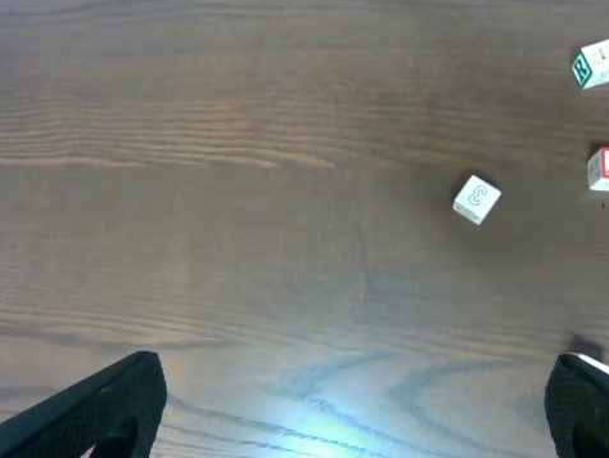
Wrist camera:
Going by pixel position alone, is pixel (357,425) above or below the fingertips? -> below
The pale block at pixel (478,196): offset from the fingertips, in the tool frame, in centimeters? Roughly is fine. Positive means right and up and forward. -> [11, -7, 28]
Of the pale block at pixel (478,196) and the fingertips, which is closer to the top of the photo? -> the pale block at pixel (478,196)
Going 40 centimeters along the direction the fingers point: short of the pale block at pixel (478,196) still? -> nope
